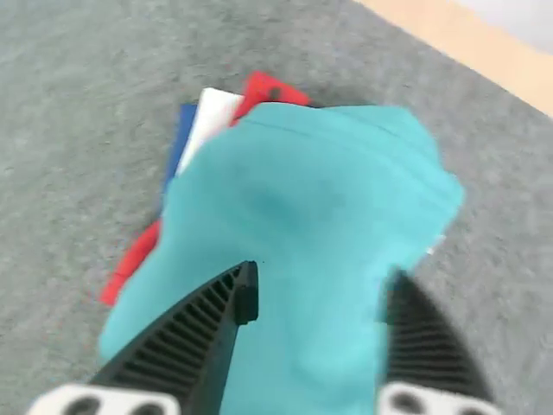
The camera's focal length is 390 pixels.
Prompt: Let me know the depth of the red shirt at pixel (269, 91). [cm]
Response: The depth is 24.8 cm.

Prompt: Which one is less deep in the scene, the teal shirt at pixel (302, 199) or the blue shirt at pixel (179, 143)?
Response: The teal shirt is closer.

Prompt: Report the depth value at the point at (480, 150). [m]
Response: Its depth is about 0.288 m.

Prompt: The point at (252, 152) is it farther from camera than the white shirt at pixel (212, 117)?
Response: No

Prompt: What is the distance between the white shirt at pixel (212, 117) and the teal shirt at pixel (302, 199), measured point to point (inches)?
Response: Somewhere around 3.9 in.

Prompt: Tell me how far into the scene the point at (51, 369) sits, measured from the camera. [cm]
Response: Close to 25.5 cm.

